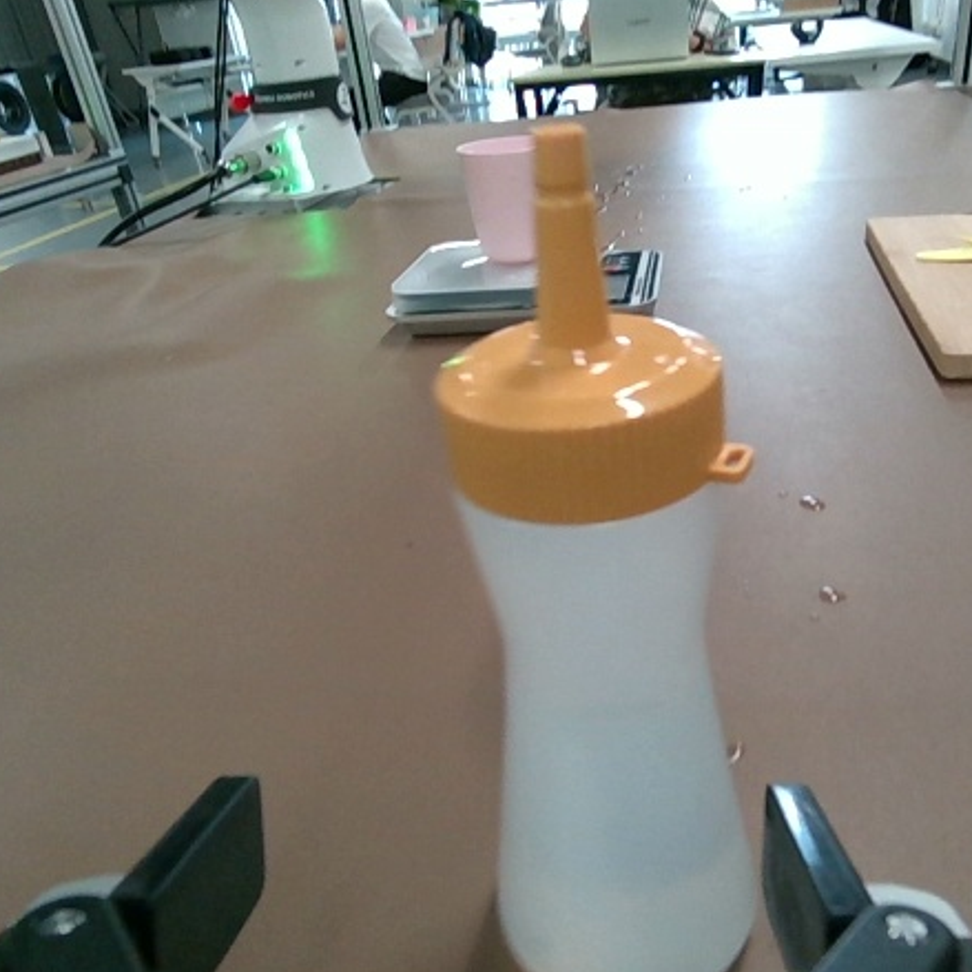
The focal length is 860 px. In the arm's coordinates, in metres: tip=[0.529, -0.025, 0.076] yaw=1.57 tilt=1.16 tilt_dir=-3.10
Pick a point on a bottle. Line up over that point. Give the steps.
Bottle: pixel (583, 417)
Going straight down, the gripper lands: below the image
Offset right in the image ≈ 0.019 m
Offset up in the image ≈ 0.016 m
Image right, in the arm's axes = (cos(yaw), sin(yaw)) = (cos(1.57), sin(1.57)) = (0.001, 1.000)
Image up, in the arm's axes = (-sin(yaw), cos(yaw)) = (-1.000, 0.001)
Move = offset right × image right + offset up × image up = 0.019 × (0.001, 1.000) + 0.016 × (-1.000, 0.001) = (-0.016, 0.019) m
Goal = tip + move = (0.529, -0.025) + (-0.016, 0.019) = (0.513, -0.006) m
Length of the move = √((-0.016)² + 0.019²) = 0.025 m
Lined up before moving (within 0.02 m)? 0.025 ≥ 0.02, so no
